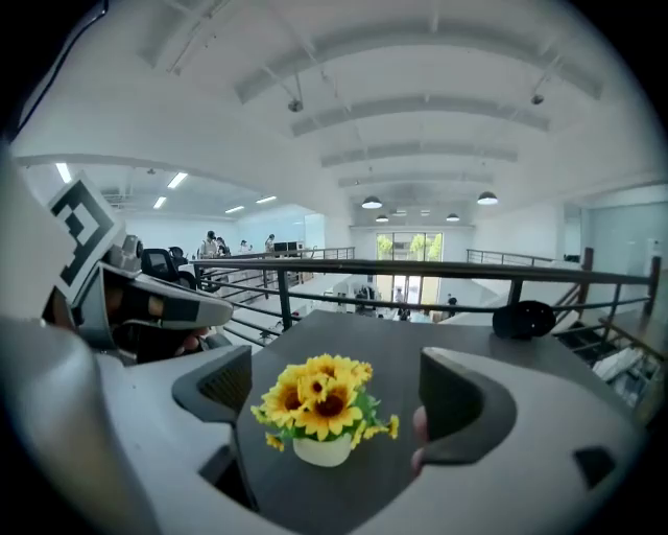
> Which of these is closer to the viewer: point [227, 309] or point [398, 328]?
The closer one is point [227, 309].
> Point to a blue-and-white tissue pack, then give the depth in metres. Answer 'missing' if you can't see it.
missing
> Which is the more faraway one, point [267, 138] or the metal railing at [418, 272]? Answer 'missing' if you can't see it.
Point [267, 138] is further.
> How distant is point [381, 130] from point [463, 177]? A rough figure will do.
About 3.4 m apart.
